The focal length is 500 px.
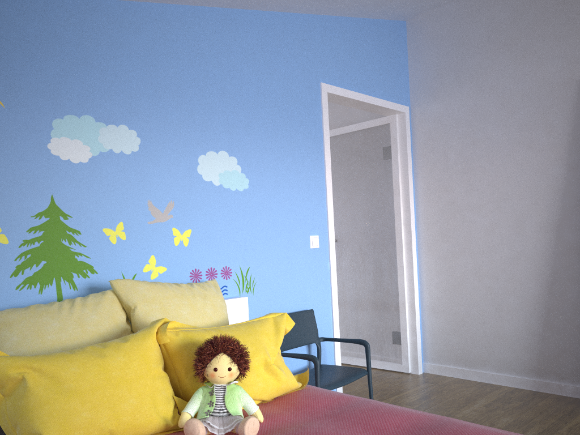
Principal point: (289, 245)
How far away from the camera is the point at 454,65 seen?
3.75 m

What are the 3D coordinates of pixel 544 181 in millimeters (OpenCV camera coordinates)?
(1683, -421, 3322)

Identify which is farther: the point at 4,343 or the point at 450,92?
the point at 450,92

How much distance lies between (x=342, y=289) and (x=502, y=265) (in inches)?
54.4

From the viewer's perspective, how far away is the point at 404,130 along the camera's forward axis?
13.0 feet

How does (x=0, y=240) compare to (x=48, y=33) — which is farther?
(x=48, y=33)

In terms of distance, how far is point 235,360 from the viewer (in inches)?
66.5

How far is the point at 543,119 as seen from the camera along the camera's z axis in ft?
10.9

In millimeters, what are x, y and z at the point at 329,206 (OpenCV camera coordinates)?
(258, -254, 3292)

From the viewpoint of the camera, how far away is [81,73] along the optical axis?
2205 mm

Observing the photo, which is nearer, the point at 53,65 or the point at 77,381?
the point at 77,381

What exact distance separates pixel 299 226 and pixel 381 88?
1.39 m

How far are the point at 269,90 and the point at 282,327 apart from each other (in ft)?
4.99

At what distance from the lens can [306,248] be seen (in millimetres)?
3146

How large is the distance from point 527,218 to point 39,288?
2987mm

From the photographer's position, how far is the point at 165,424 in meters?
1.63

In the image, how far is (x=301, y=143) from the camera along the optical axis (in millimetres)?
3148

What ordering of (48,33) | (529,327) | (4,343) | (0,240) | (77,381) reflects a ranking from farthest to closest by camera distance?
1. (529,327)
2. (48,33)
3. (0,240)
4. (4,343)
5. (77,381)

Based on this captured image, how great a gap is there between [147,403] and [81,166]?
113 centimetres

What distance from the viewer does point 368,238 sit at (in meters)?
4.22

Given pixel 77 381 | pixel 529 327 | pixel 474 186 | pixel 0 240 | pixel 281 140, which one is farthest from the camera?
pixel 474 186

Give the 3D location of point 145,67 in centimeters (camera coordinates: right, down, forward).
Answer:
(-70, -86, 242)

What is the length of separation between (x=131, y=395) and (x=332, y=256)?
6.33 ft
